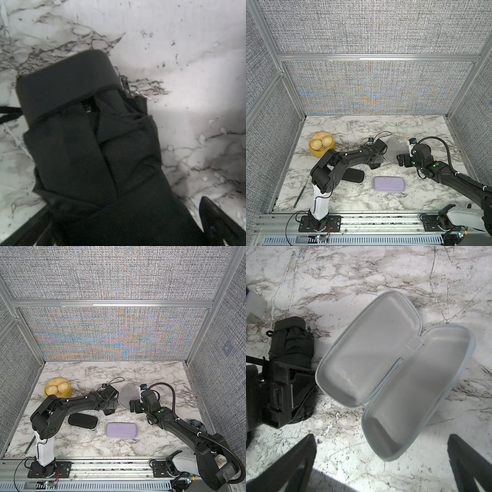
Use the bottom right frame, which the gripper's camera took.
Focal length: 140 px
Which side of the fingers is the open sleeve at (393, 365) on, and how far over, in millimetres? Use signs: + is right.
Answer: 15
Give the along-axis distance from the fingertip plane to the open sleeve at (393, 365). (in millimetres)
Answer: 129
